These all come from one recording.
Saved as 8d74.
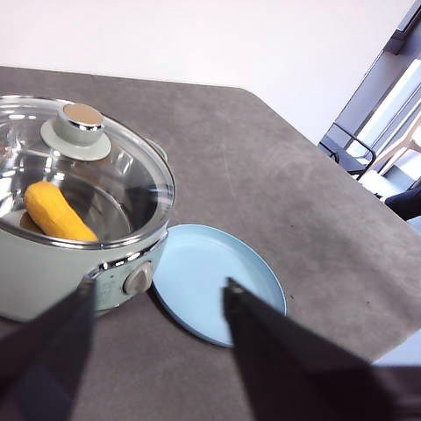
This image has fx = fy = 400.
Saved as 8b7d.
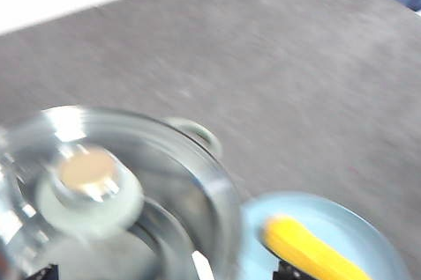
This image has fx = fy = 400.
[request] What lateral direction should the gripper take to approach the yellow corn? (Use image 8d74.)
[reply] left
